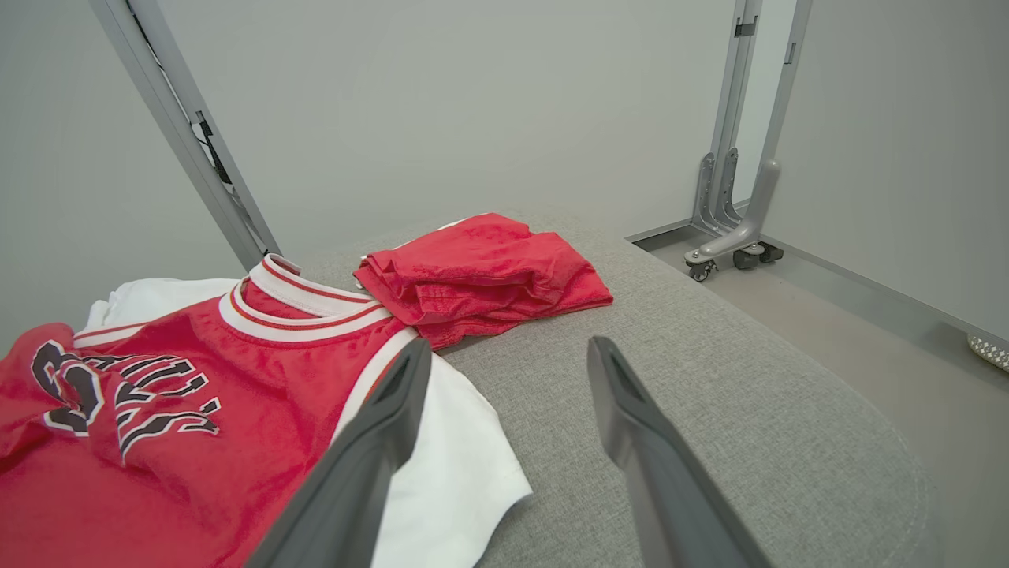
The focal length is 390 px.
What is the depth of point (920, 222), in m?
0.60
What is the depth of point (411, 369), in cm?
9.1
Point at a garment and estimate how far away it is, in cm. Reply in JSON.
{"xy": [485, 277], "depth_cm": 25.6}
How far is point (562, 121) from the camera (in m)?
0.74
